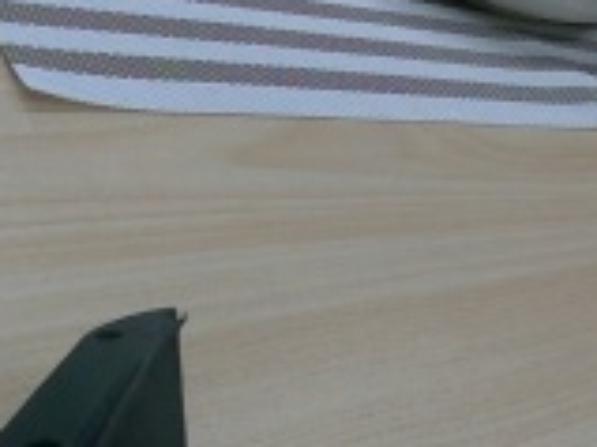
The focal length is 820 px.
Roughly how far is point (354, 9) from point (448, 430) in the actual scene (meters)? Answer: 0.189 meters.
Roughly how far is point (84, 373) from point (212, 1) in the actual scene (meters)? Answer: 0.210 meters.
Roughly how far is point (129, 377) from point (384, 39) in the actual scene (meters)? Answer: 0.237 meters.
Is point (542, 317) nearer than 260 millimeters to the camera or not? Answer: Yes.
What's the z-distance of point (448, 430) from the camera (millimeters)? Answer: 164 millimeters.
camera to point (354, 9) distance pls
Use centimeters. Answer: 30.9 centimeters.
